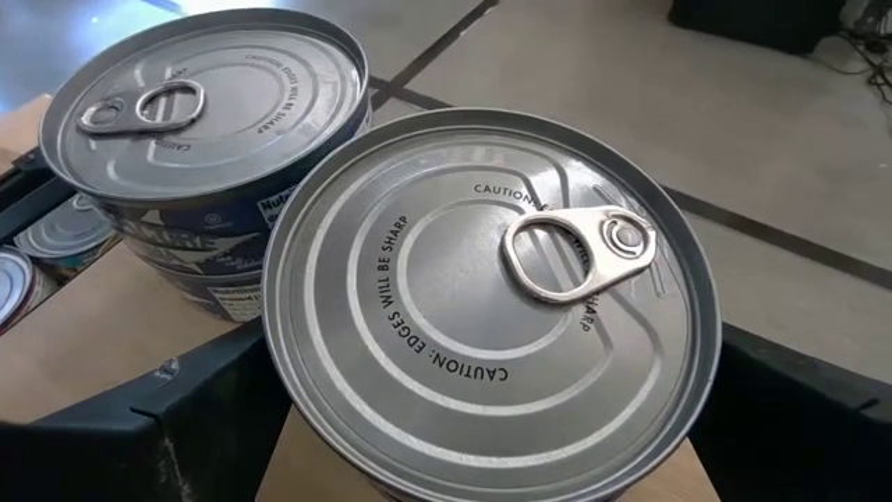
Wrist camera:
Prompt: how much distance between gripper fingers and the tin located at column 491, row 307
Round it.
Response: roughly 3 cm

